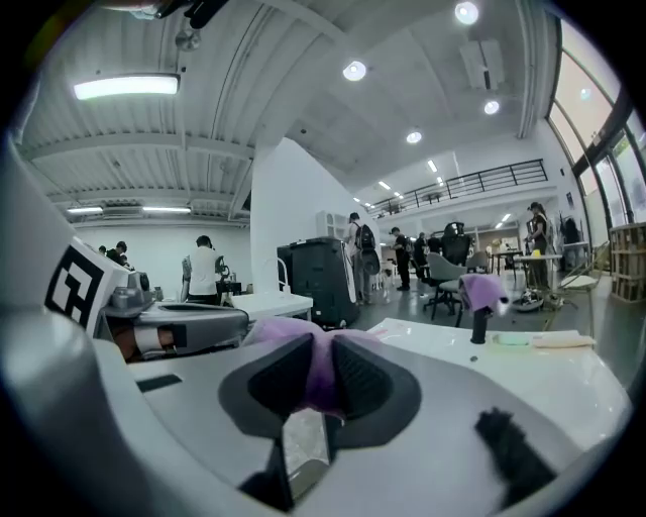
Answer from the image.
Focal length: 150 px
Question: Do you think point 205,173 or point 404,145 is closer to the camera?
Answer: Point 205,173

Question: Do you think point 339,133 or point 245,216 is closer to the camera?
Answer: Point 245,216

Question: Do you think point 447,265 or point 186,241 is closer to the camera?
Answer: Point 447,265

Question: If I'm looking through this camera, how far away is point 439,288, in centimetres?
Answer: 146 cm

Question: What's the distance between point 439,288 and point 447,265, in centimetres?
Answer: 42 cm

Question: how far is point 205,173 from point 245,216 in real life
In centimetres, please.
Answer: 191 cm

